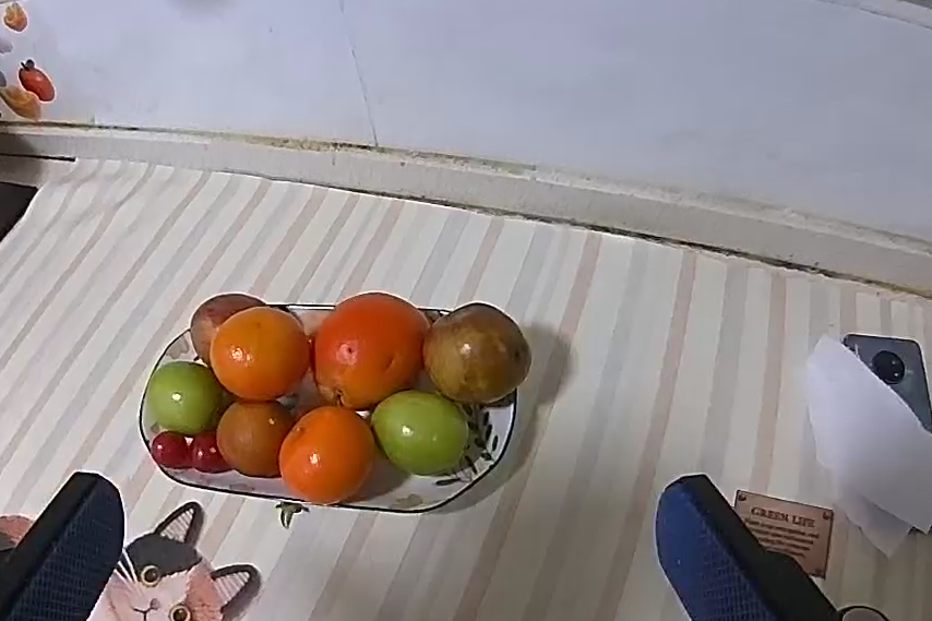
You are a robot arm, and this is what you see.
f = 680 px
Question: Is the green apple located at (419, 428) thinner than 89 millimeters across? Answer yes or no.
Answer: Yes.

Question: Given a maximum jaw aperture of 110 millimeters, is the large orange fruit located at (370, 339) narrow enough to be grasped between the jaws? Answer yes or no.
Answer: Yes.

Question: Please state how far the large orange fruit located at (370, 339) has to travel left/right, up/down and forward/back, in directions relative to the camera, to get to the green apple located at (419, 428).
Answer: Right: 30 millimeters; down: 52 millimeters; back: 24 millimeters.

